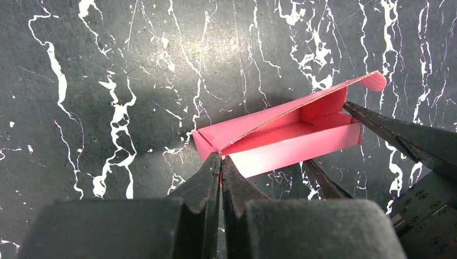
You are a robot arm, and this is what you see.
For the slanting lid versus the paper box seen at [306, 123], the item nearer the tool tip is the slanting lid.
